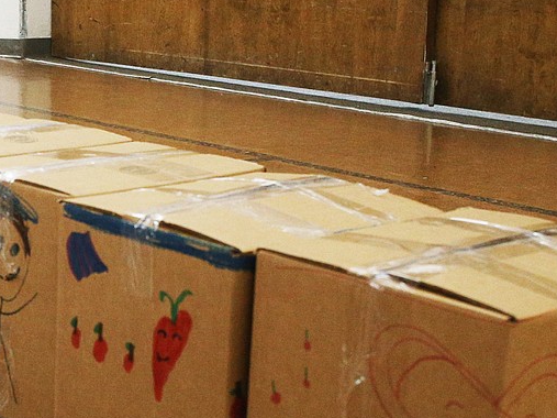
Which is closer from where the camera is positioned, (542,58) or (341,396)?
(341,396)

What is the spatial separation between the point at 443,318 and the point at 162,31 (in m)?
6.77

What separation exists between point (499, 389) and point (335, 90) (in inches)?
221

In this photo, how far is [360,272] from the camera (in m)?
1.54

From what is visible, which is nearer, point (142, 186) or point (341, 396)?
point (341, 396)

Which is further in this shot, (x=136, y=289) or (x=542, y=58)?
(x=542, y=58)

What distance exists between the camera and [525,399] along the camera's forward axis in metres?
1.42

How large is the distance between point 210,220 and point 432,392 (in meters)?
0.48

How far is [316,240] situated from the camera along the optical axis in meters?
1.71

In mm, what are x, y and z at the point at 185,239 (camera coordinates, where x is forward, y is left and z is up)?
(1729, 130, -42)

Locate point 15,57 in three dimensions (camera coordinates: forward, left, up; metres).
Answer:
(8.82, 1.87, 1.08)

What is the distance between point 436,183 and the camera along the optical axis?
14.9 ft

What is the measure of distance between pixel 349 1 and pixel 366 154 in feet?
6.15

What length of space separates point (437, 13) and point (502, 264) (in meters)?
4.96

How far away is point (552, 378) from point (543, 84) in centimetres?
471

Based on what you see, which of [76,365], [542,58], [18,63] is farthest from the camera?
[18,63]

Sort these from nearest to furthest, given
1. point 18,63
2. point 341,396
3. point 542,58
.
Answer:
1. point 341,396
2. point 542,58
3. point 18,63

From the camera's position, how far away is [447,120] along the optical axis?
6244mm

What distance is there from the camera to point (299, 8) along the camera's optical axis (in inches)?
279

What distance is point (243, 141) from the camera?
210 inches

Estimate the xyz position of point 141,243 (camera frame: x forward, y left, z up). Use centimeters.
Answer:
(179, 20, -5)

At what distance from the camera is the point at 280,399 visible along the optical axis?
163 cm

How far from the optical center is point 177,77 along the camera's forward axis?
7817mm
